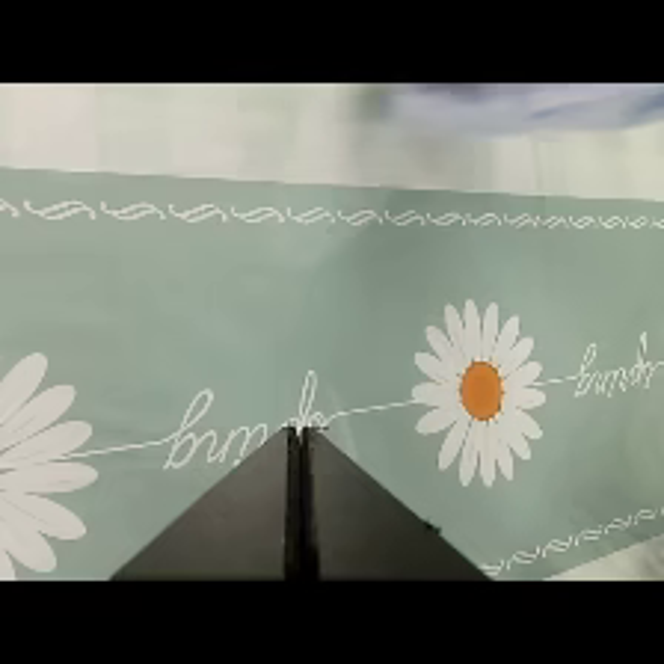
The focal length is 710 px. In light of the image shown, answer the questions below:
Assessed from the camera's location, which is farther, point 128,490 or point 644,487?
point 644,487

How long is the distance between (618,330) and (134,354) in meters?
0.388

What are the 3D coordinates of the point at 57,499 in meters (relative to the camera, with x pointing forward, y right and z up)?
(0.319, -0.113, -0.070)

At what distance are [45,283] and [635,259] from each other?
18.26 inches

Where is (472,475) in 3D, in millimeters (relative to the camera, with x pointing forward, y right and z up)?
(458, 105, -85)

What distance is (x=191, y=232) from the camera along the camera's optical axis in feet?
1.207

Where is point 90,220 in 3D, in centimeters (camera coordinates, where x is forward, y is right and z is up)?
(34.0, -10.5, 5.9)

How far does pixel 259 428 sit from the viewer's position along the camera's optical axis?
0.378 m

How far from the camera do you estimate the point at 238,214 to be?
0.384 m

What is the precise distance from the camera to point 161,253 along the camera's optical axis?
358 mm

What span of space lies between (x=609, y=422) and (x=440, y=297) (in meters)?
0.187

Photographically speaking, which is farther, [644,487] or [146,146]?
[644,487]

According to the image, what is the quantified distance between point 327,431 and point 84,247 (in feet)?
0.536

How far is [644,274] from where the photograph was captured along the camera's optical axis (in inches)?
23.00

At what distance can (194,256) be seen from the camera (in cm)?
36.7

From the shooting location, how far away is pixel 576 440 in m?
0.516

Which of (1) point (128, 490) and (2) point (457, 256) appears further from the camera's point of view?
(2) point (457, 256)

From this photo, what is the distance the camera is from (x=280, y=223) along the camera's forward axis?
1.304 ft

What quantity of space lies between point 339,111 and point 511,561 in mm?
309

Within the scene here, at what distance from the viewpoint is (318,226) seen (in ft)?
1.351

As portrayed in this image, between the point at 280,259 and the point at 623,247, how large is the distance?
1.063ft
